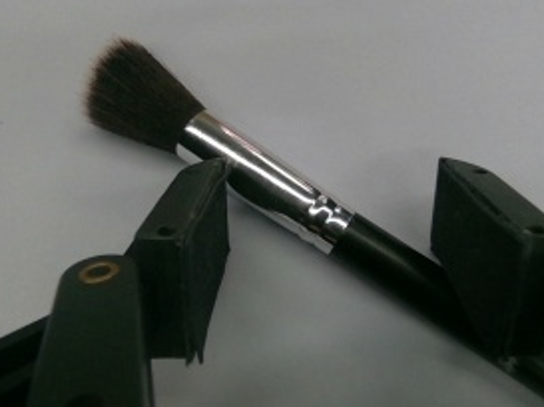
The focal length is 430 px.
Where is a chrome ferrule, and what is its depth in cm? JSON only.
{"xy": [264, 182], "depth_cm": 9.8}
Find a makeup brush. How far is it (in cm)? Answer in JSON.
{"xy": [142, 104], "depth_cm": 10.4}
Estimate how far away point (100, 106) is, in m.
0.111
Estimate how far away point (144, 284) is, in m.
0.066
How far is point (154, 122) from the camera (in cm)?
10.9
